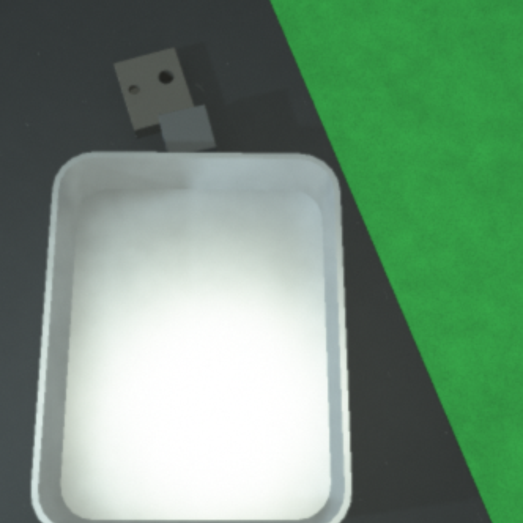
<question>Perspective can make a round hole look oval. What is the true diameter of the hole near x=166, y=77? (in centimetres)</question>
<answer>1.3 cm</answer>
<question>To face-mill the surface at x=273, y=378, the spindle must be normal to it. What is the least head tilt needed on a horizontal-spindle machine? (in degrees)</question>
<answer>90°</answer>
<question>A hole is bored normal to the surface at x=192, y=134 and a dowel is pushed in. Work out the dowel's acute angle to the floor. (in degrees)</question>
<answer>90°</answer>
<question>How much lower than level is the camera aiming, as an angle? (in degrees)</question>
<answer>72°</answer>
